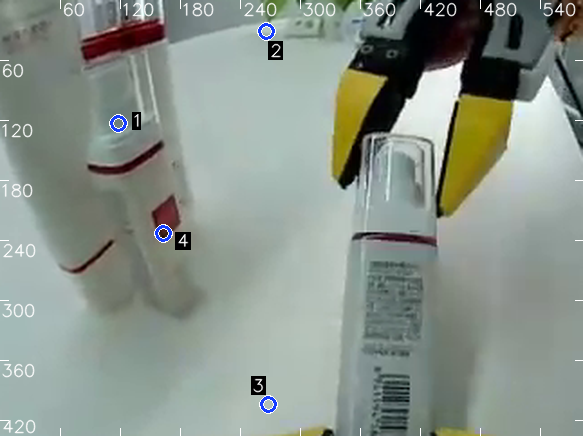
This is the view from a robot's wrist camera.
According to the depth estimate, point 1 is 138 millimetres from the camera.
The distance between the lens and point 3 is 138 millimetres.
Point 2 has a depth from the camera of 1111 millimetres.
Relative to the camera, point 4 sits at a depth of 167 millimetres.
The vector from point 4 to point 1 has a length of 54 millimetres.
